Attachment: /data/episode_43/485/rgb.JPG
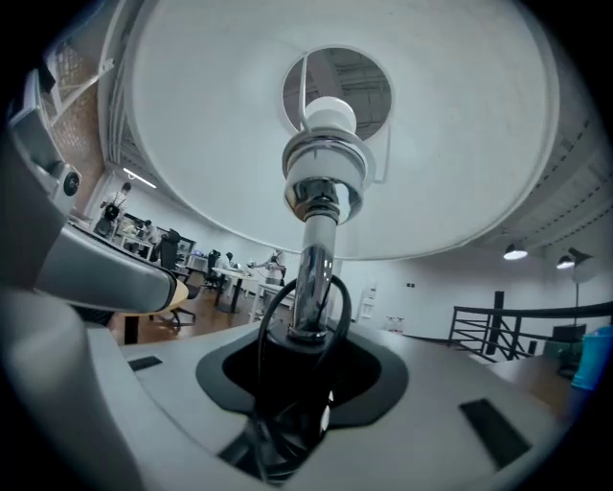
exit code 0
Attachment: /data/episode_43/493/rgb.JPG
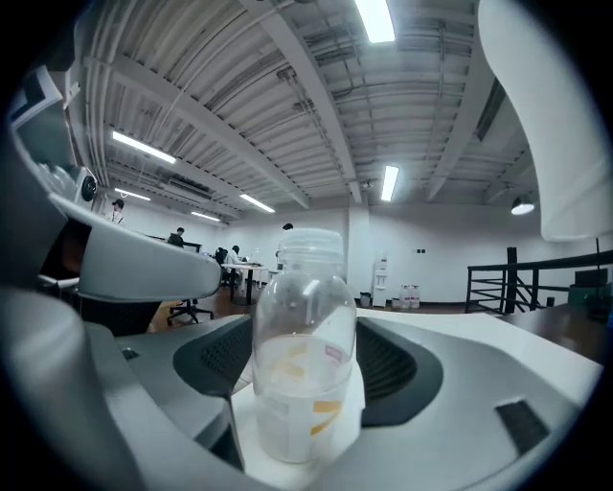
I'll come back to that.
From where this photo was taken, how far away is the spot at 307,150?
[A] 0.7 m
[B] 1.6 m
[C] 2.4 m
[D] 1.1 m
C
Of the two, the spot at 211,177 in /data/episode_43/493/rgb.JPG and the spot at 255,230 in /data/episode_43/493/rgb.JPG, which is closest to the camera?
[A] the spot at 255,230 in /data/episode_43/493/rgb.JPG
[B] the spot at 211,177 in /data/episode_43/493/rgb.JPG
B
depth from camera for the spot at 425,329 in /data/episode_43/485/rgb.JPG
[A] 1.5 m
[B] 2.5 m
B
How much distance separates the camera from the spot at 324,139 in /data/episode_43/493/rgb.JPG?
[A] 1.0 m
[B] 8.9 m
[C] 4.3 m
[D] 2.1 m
D
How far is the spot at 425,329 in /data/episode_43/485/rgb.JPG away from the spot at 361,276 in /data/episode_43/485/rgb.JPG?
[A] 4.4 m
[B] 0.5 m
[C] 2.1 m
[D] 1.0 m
C
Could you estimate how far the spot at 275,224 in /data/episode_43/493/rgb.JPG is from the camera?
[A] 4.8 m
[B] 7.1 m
A
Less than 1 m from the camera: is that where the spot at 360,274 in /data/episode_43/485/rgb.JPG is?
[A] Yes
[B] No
B
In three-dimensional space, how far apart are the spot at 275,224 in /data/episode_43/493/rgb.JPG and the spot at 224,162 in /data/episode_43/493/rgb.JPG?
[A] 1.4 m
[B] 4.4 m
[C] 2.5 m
C
